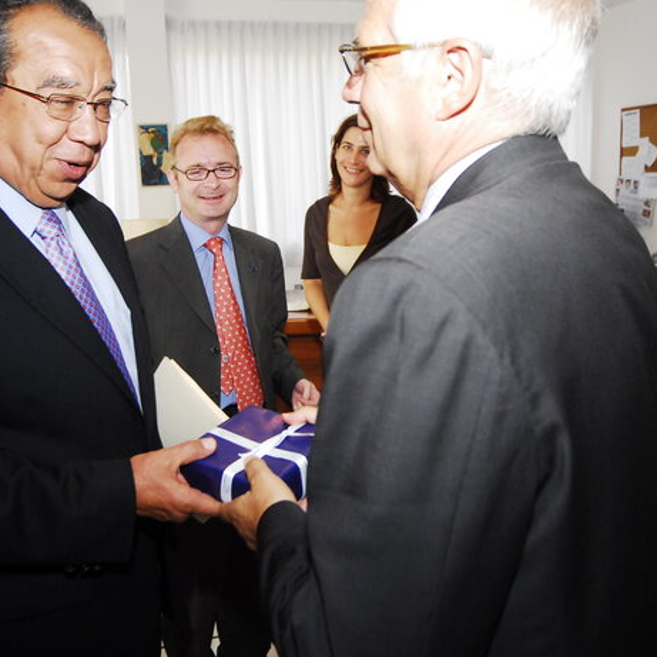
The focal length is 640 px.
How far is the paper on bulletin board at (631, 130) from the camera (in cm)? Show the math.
Opposite edges: (630, 109), (630, 147)
Real size ≈ 36.5 cm
Size in the image = 147 − 109 = 38 px
Distance = focal length × real size ÷ size in the image = 640 × 36.5 ÷ 38 = 614.7 cm
